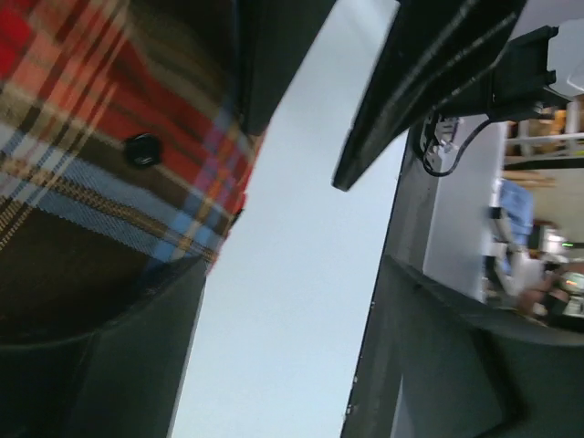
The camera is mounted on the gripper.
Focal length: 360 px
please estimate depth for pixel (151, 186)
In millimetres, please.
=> 149 millimetres
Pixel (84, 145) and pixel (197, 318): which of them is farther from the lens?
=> Pixel (197, 318)
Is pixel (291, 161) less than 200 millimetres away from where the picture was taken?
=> Nope
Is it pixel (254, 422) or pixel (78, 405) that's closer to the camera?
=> Pixel (78, 405)
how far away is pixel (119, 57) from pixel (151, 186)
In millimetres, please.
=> 51 millimetres
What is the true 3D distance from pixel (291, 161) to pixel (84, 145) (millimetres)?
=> 155 millimetres
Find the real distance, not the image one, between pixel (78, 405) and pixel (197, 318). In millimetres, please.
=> 136 millimetres
